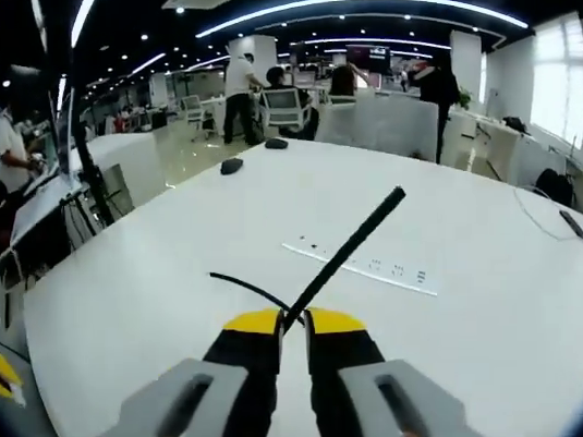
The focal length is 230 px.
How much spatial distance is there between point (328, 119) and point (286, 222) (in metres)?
0.852

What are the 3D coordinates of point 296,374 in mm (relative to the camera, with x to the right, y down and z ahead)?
(5, 184, 226)

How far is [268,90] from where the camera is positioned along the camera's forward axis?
2.428 metres

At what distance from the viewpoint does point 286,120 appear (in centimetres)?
267.4

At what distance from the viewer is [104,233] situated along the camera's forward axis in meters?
0.483

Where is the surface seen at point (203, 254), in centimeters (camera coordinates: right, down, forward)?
(-16.8, 6.9, 41.2)

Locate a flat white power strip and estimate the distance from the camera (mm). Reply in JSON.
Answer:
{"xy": [368, 266], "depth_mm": 360}

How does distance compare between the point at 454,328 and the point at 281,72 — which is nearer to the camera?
the point at 454,328

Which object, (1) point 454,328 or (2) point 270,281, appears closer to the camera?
(1) point 454,328

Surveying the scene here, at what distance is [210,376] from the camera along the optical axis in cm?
5.7

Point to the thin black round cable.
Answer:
[347, 251]

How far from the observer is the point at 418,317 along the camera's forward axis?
0.265 metres

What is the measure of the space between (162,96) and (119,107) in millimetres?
1331

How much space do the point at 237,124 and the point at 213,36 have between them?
321.7 cm

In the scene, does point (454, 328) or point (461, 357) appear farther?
point (454, 328)

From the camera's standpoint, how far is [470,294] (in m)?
0.273

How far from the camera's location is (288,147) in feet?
2.944

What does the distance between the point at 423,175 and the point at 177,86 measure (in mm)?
6505

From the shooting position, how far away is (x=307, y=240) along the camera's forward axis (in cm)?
42.9
